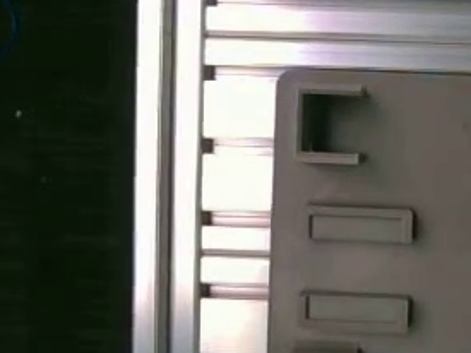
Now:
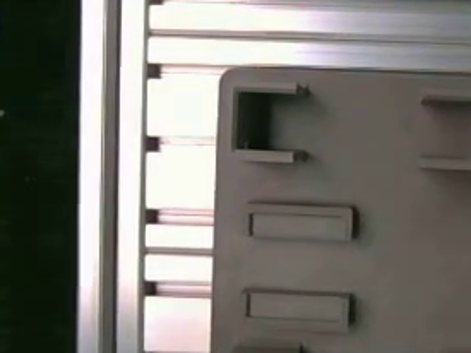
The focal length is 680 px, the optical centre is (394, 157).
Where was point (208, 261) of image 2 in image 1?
[264, 263]
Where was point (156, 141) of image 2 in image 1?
[211, 143]
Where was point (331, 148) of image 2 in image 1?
[389, 150]
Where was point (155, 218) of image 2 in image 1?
[209, 220]
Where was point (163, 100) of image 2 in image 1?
[218, 102]
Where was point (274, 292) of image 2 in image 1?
[333, 294]
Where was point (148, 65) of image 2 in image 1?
[204, 67]
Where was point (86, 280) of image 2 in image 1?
[142, 282]
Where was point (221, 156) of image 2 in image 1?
[281, 158]
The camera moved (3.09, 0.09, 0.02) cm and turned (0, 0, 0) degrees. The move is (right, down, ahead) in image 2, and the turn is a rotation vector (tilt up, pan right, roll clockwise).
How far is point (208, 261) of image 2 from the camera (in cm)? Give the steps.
Match in image 1: (264, 263)
Lens distortion: small
Without the rotation = (264, 263) rotated by (0, 0, 0) degrees = (264, 263)
Shift in x = 264 - 208 = 56 px
Pixels from centre = 264 - 394 = -130 px
Depth = (focal length * move right - pixels from centre * move ahead) / shift = (680 * 3.09 - (-130) * 0.02) / 56 = (2101.2 - (-2.6)) / 56 = 2103.8 / 56 = 37.6 cm
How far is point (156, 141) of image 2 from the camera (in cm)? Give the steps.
Match in image 1: (211, 143)
Lens distortion: small
Without the rotation = (211, 143) rotated by (0, 0, 0) degrees = (211, 143)
Shift in x = 211 - 156 = 55 px
Pixels from centre = 211 - 394 = -183 px
Depth = (focal length * move right - pixels from centre * move ahead) / shift = (680 * 3.09 - (-183) * 0.02) / 55 = (2101.2 - (-3.66)) / 55 = 2104.86 / 55 = 38.3 cm
